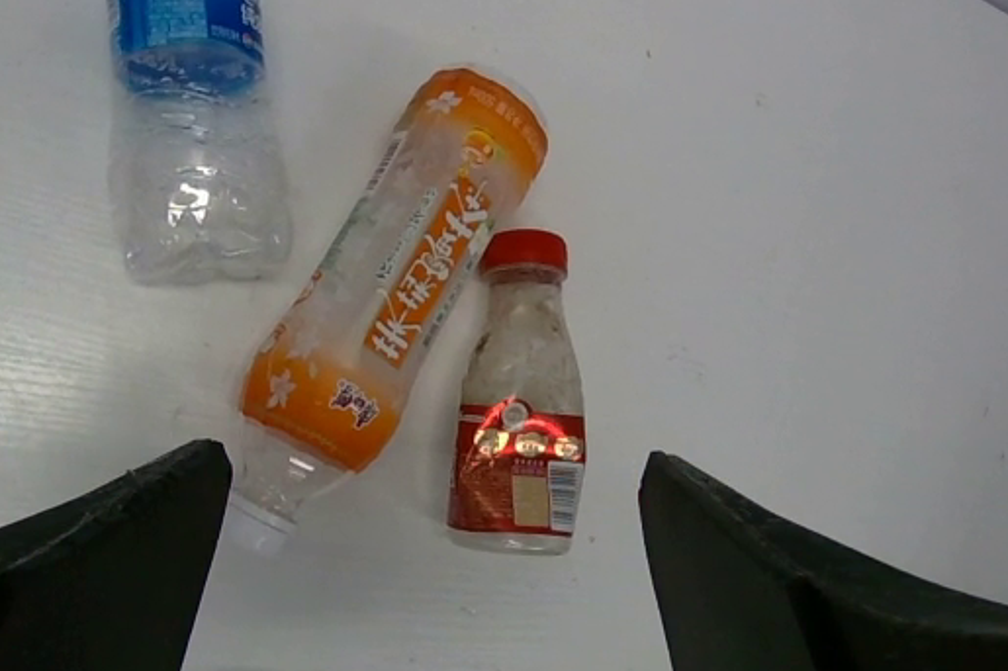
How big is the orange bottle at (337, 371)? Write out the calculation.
Actual size: about 20.9 cm
Opposite edges: (244, 539), (499, 81)
Size in the image = sqrt((499 - 244)^2 + (539 - 81)^2) = 524 px
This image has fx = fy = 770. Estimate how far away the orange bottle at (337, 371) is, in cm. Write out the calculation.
Distance from the camera = focal length * actual size / size in the image = 770 * 20.9 / 524 = 30.7 cm
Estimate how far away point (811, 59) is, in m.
0.473
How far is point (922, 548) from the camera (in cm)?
49.6
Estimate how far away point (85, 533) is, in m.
0.097
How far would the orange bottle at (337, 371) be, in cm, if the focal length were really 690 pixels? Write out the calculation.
Distance from the camera = focal length * actual size / size in the image = 690 * 20.9 / 524 = 27.5 cm
